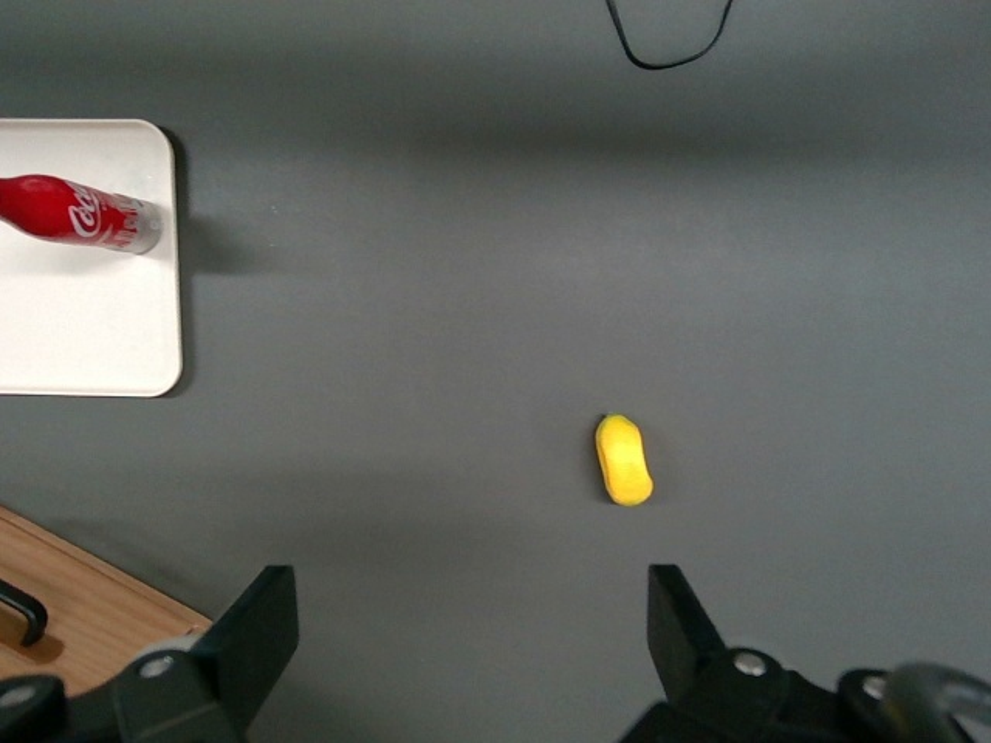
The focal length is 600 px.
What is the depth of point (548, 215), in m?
0.568
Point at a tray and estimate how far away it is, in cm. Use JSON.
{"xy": [93, 332], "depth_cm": 59.1}
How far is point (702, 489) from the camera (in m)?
0.590
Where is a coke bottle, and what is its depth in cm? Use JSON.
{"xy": [78, 211], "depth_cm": 47.2}
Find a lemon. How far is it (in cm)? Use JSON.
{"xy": [623, 458], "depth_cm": 54.2}
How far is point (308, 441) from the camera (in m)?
0.597
